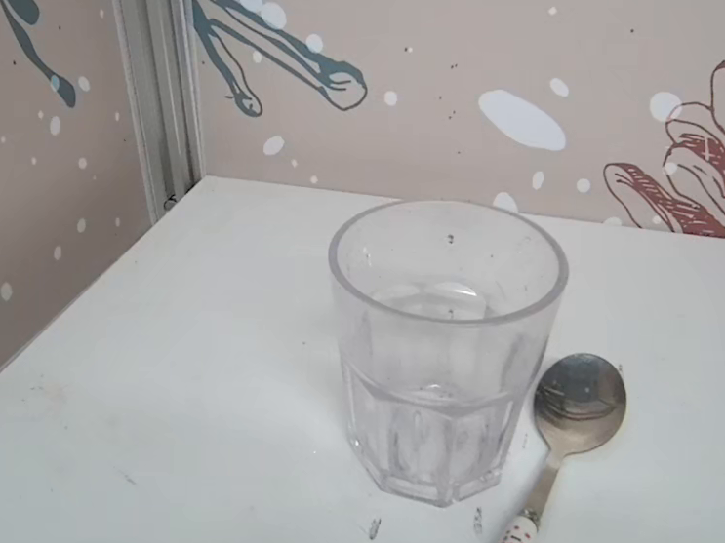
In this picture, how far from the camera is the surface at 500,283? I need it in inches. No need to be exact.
Looks like 11 in.
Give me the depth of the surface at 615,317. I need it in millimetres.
I'd estimate 365 mm.
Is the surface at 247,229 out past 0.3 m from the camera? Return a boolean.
true
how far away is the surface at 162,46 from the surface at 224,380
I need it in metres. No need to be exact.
Close to 0.27 m.
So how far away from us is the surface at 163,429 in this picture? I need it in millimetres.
289 mm, roughly.
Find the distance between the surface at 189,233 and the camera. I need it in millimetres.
I'd estimate 437 mm.
